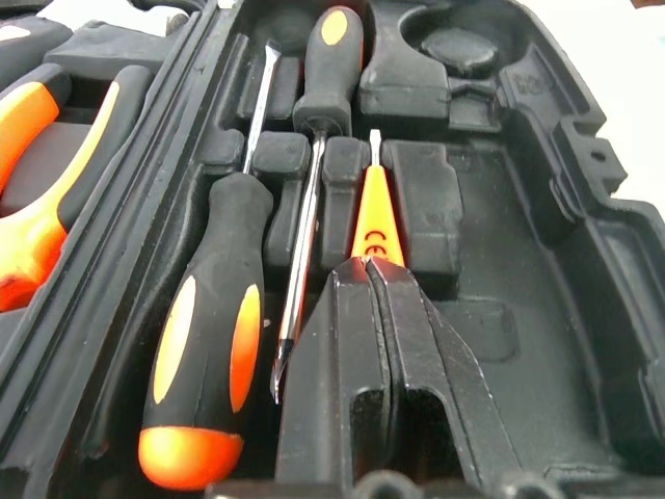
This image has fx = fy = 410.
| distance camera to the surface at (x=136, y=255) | 0.102 metres |
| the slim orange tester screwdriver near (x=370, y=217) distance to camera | 0.116 metres |
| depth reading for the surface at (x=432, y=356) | 0.070 metres |
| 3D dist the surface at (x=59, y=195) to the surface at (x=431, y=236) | 0.106 metres |
